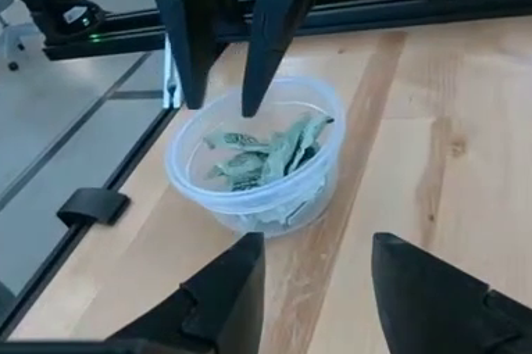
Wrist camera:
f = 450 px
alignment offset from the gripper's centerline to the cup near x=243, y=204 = left 3 centimeters, down 4 centimeters
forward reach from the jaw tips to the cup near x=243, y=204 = 11 centimeters
